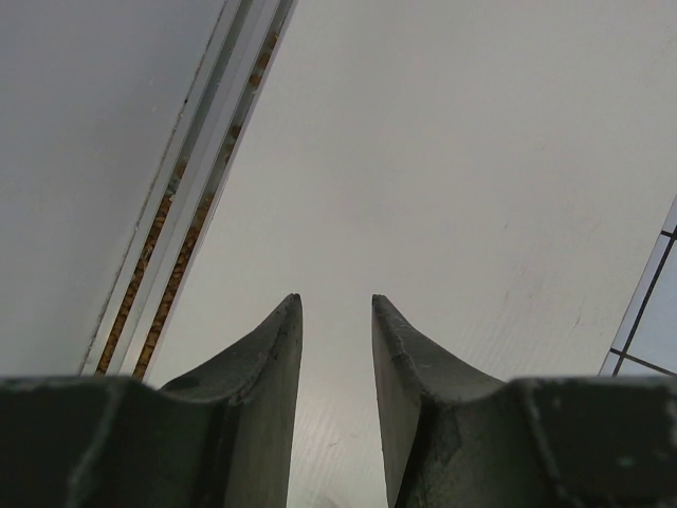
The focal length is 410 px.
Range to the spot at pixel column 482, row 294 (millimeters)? 266
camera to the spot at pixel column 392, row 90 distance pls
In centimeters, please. 26.5
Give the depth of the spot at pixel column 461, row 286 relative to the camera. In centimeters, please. 26.6
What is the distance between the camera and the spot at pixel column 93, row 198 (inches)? 10.4
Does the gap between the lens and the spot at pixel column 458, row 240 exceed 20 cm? Yes.
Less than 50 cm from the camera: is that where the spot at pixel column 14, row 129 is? Yes.
